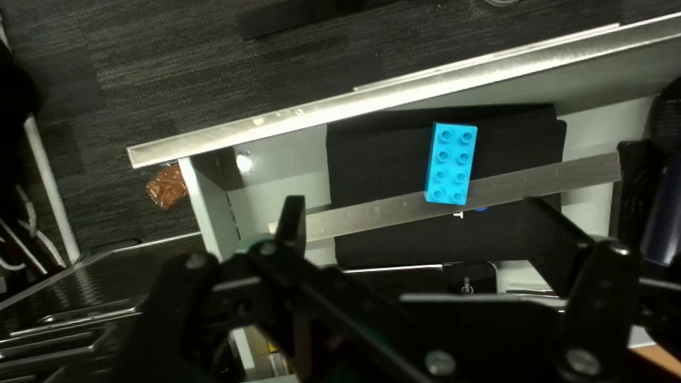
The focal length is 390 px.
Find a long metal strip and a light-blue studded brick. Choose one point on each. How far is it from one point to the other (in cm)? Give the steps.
Long metal strip: pixel (543, 175), depth ≈ 34.1 cm
Light-blue studded brick: pixel (451, 164), depth ≈ 31.8 cm
Gap in the image plane ≈ 8.7 cm
Depth gap = 34.1 - 31.8 = 2.3 cm
Straight-line distance = √(gap in the image plane² + depth gap²) = √(8.7² + 2.3²) = 9.0 cm
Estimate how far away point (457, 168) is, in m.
0.318
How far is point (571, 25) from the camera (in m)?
1.022
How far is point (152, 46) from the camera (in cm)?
114.8
